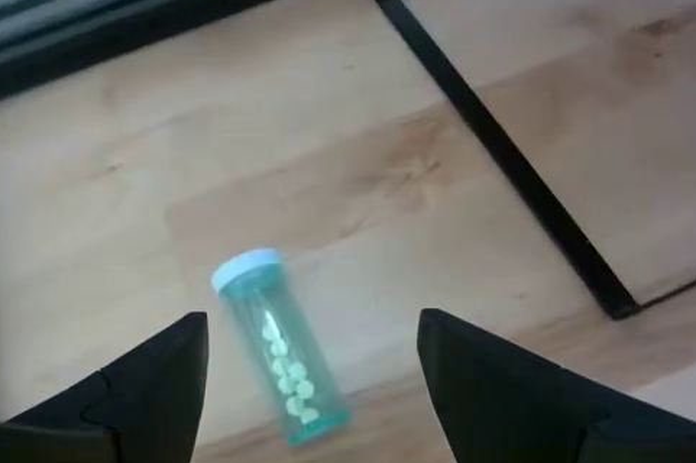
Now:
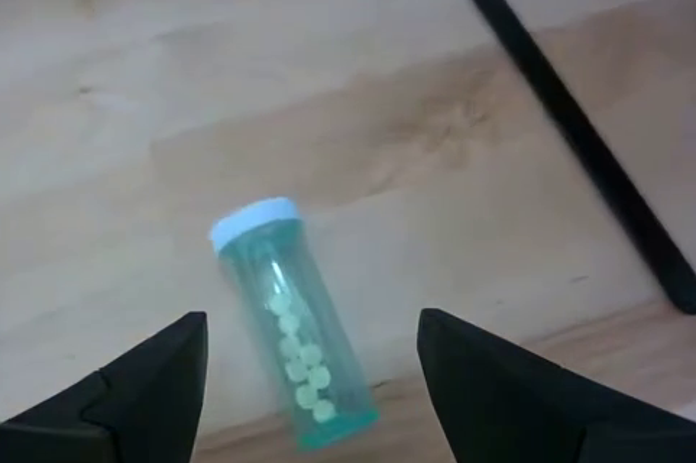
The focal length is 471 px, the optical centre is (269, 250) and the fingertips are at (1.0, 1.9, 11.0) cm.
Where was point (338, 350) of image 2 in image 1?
[318, 368]
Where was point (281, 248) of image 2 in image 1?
[266, 288]
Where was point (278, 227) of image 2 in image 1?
[262, 272]
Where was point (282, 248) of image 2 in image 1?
[267, 288]
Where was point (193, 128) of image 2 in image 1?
[197, 192]
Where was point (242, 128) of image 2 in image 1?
[236, 189]
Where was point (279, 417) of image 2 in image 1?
[274, 423]
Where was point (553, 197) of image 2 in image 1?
[497, 227]
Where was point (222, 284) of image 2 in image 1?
[223, 318]
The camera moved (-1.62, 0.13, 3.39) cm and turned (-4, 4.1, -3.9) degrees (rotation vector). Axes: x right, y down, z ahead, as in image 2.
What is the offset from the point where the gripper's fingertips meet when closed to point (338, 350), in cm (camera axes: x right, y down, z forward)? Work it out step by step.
Match in image 1: (318, 368)
Lens distortion: small
Without the rotation = (318, 368) rotated by (4, -4.1, 3.9) degrees = (277, 335)
Disparity in x = 277 - 338 = -61 px
Pixels from centre = 277 - 269 = 8 px
Depth = (focal length * move right - pixels from centre * move ahead) / disparity = (471 * (-1.62) - 8 * 3.39) / (-61) = (-763.02 - 27.12) / (-61) = -790.14 / (-61) = 13.0 cm
Right of the camera = (x - centre x) * depth / focal length = (338 - 269) * 13.0 / 471 = 1.9 cm
Down from the camera = (y - centre y) * depth / focal length = (350 - 250) * 13.0 / 471 = 2.8 cm
Offset = (right, down, depth) - fingertips = (1.9, 2.8, 13.0) - (1.0, 1.9, 11.0) = (0.9, 0.9, 2.0) cm
Would closing now pinch that exact spot? no
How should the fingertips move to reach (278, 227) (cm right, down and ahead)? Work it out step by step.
Match in image 1: (262, 272)
Lens distortion: small
Without the rotation = (262, 272) rotated by (4, -4.1, 3.9) degrees = (228, 237)
Disparity in x = 228 - 278 = -50 px
Pixels from centre = 228 - 269 = -41 px
Depth = (focal length * move right - pixels from centre * move ahead) / disparity = (471 * (-1.62) - (-41) * 3.39) / (-50) = (-763.02 - (-138.99)) / (-50) = -624.03 / (-50) = 12.5 cm
Right of the camera = (x - centre x) * depth / focal length = (278 - 269) * 12.5 / 471 = 0.2 cm
Down from the camera = (y - centre y) * depth / focal length = (227 - 250) * 12.5 / 471 = -0.6 cm
Offset = (right, down, depth) - fingertips = (0.2, -0.6, 12.5) - (1.0, 1.9, 11.0) = (-0.8, -2.5, 1.5) cm
Would closing now pinch that exact spot? no
